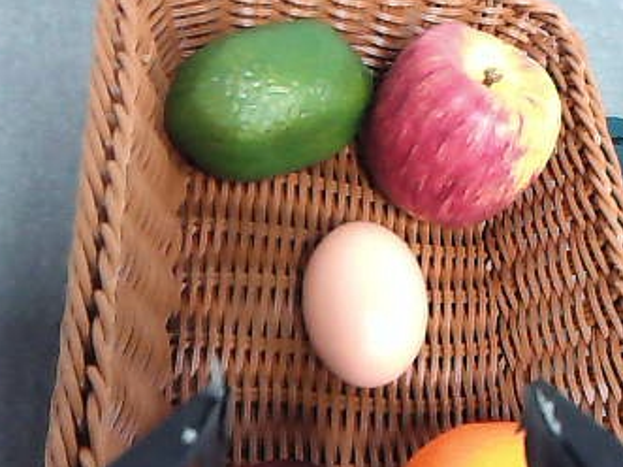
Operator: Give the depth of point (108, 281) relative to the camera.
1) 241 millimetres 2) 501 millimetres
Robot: 1
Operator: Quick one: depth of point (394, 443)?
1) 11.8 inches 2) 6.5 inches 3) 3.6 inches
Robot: 1
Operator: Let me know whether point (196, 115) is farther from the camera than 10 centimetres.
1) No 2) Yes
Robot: 2
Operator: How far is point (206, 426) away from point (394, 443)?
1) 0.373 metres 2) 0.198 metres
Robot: 2
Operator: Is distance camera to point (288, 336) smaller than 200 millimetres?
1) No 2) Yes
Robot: 1
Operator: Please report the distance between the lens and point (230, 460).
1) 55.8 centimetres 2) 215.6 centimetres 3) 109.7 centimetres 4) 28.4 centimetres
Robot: 4
